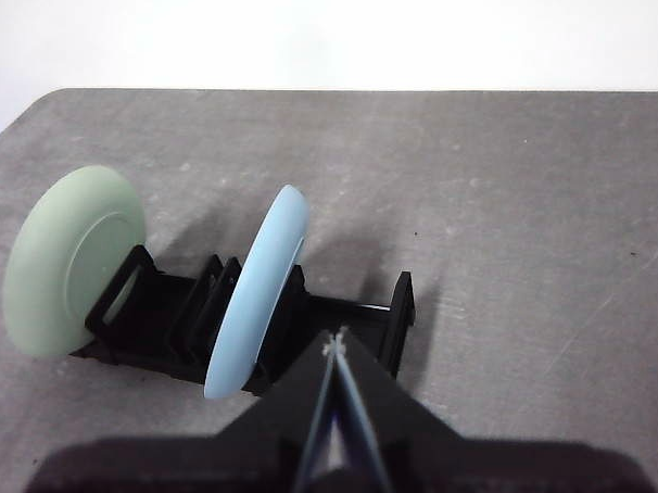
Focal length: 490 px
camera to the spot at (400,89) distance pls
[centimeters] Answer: Approximately 77.8 cm.
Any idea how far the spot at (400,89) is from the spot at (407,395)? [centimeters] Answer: Estimated: 74.4 cm.
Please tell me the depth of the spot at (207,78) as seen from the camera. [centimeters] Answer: Depth: 87.3 cm.
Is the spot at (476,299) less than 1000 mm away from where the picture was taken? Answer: yes
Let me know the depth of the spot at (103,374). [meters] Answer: About 0.538 m from the camera.
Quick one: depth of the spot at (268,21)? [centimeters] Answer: It's about 75.5 cm away.
